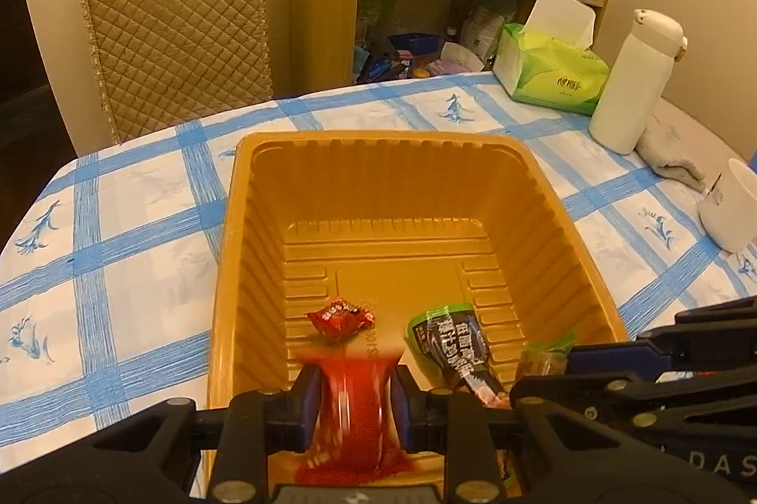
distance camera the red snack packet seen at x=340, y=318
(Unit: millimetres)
Around 238 millimetres
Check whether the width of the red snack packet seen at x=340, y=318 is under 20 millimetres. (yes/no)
No
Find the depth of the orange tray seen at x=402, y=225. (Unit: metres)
Around 0.32 metres
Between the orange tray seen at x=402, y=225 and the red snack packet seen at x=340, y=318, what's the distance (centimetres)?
Around 11 centimetres
